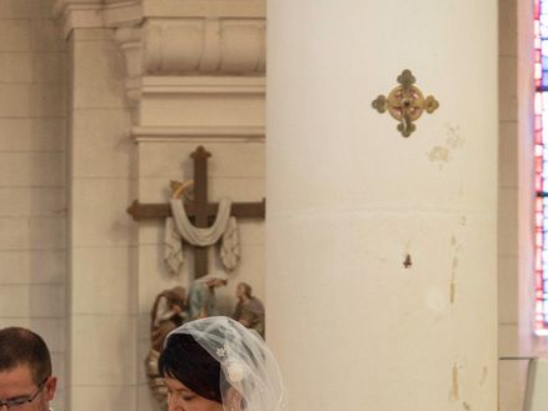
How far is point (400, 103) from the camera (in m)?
7.030
